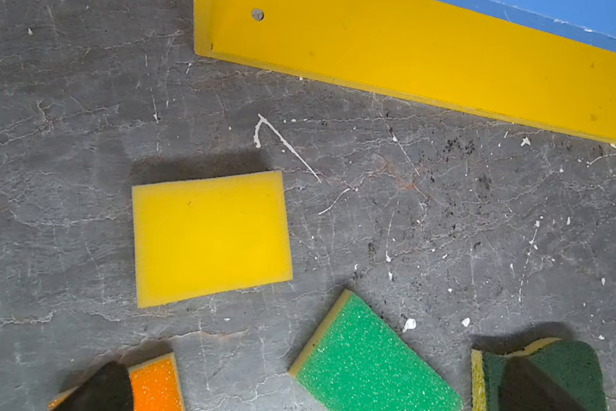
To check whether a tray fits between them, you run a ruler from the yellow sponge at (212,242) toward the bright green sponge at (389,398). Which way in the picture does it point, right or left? right
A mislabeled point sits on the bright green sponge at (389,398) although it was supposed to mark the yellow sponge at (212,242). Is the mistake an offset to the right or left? right
